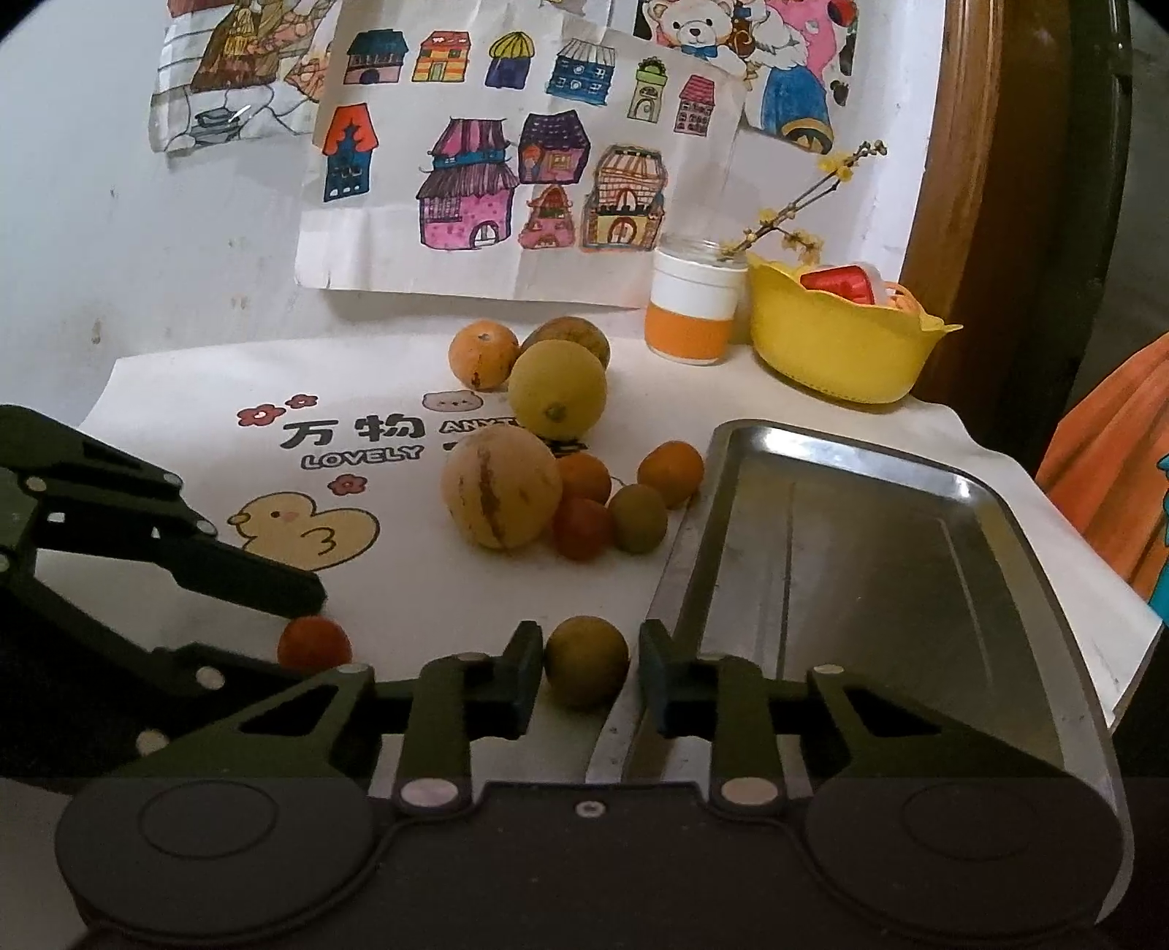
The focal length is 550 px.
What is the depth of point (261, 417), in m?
0.29
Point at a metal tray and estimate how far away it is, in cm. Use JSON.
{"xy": [878, 562], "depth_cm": 24.8}
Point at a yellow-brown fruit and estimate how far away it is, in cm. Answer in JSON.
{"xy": [501, 476], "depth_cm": 20.2}
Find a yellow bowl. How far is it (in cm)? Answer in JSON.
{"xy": [850, 351], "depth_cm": 40.1}
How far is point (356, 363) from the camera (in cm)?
36.8
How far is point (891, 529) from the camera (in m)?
0.28
